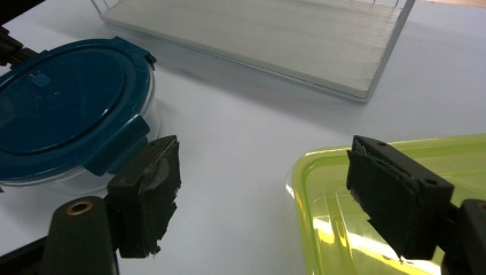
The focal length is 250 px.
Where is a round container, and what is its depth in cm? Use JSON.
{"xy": [79, 119], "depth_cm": 17.6}
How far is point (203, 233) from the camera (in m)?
0.19
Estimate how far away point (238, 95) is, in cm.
27.0
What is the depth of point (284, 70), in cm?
26.8
